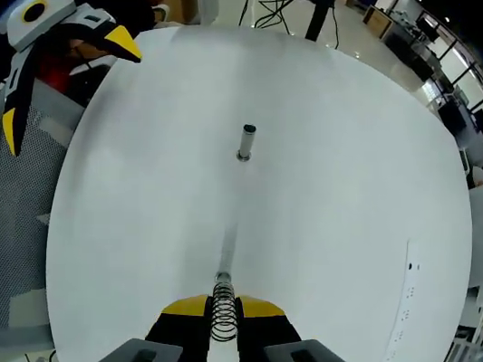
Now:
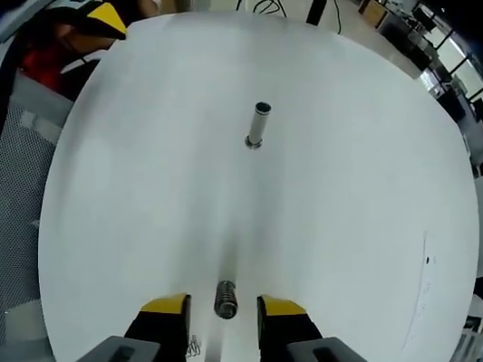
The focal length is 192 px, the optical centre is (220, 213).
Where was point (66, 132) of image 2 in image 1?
[77, 137]
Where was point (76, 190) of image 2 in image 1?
[86, 192]
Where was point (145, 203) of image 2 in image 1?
[148, 207]
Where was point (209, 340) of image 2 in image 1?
hidden
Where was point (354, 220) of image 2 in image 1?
[336, 227]
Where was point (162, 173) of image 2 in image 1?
[164, 181]
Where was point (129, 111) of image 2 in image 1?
[135, 124]
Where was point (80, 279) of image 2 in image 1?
[86, 272]
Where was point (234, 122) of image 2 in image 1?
[228, 138]
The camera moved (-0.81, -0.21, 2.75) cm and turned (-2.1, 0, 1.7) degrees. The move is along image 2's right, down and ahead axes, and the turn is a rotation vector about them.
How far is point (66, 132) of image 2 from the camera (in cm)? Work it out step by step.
Match in image 1: (77, 137)
Lens distortion: too large to triangulate
Depth ≈ 19.2 cm
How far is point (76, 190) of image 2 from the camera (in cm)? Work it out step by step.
Match in image 1: (86, 192)
Lens distortion: too large to triangulate
Depth ≈ 17.9 cm
